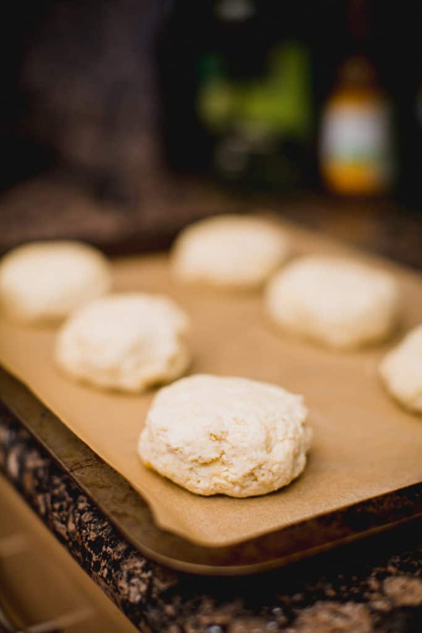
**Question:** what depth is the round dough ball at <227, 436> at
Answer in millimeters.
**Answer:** 481 mm.

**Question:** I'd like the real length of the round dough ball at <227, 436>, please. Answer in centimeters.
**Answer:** 7.3 cm.

